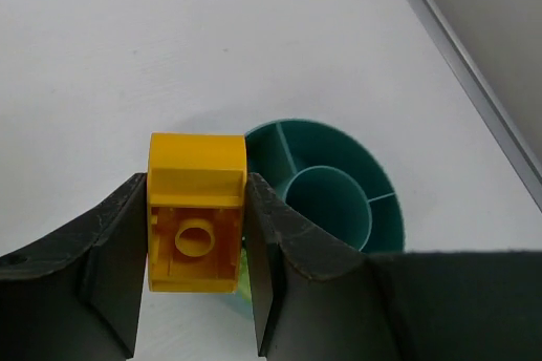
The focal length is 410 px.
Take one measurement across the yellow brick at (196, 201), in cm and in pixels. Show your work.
Actual size: about 5.7 cm
Edges: (195, 291), (197, 134)
Size in pixels = sqrt((197 - 195)^2 + (291 - 134)^2) = 157 px
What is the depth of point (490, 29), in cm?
51.2
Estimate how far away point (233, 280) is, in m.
0.15
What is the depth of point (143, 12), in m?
0.42
